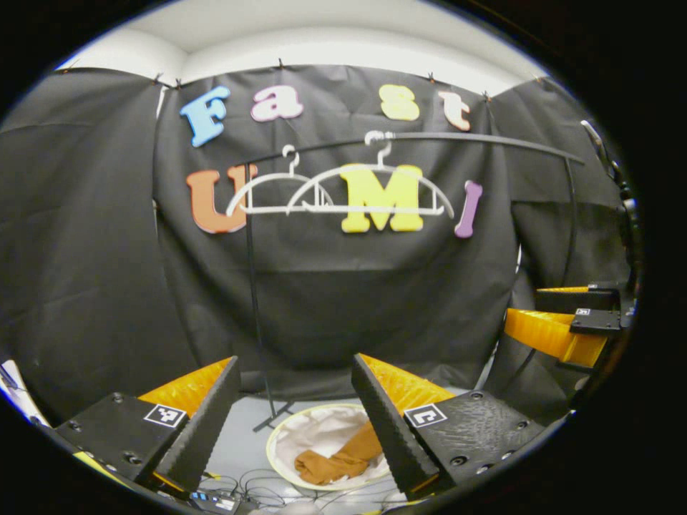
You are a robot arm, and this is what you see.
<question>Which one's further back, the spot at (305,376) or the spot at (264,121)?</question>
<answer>The spot at (305,376).</answer>
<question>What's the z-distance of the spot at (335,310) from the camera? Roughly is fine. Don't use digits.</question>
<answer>Nine hundred two millimetres.</answer>
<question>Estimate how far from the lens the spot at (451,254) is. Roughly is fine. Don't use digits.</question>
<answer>Nine hundred fifty-two millimetres.</answer>
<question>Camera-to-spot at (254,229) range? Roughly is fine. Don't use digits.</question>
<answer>Eight hundred thirty millimetres.</answer>
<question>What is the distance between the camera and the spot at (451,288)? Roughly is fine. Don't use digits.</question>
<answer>Nine hundred sixty-three millimetres.</answer>
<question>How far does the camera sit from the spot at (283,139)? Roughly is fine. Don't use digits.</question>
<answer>Seven hundred eighty-four millimetres.</answer>
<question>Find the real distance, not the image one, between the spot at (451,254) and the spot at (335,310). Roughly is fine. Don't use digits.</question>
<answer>Five hundred eighty-three millimetres.</answer>
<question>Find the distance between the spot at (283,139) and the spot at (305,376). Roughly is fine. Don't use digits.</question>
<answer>One thousand two hundred six millimetres.</answer>
